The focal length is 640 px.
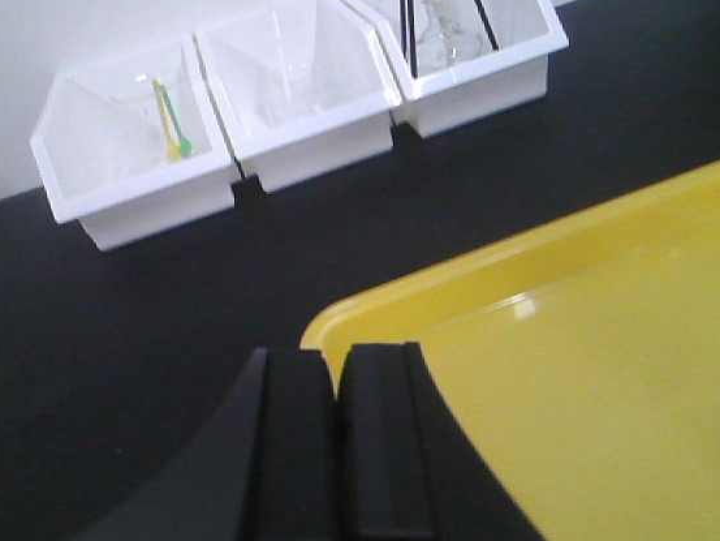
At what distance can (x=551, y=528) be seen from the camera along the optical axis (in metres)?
0.303

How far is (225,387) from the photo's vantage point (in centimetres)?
41.6

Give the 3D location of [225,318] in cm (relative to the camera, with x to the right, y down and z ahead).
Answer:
(-9.8, 3.5, 46.9)

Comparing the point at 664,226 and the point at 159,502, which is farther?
the point at 664,226

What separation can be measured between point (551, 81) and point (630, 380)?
385mm

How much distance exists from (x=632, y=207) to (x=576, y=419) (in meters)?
0.147

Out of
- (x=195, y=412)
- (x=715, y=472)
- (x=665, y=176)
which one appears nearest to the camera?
(x=715, y=472)

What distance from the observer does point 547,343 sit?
1.255 ft

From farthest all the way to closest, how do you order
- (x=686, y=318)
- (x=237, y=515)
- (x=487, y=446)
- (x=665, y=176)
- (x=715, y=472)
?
(x=665, y=176) > (x=686, y=318) > (x=487, y=446) > (x=715, y=472) > (x=237, y=515)

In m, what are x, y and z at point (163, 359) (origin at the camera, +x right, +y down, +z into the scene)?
(-0.138, 0.062, 0.452)

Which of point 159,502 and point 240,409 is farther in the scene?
point 240,409

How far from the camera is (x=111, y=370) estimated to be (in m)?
0.454

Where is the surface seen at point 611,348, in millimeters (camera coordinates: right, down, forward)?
(141, 43, 370)

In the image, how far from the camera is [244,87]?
0.722m

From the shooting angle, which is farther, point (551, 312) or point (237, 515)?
point (551, 312)

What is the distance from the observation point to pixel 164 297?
0.507 meters

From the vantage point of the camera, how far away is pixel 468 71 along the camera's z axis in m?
0.564

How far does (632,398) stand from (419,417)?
0.285 metres

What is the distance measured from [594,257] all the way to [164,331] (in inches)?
12.00

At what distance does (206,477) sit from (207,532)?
11 mm

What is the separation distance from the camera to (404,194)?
1.782 ft

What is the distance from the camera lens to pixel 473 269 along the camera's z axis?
399 millimetres

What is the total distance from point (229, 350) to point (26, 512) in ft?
0.492
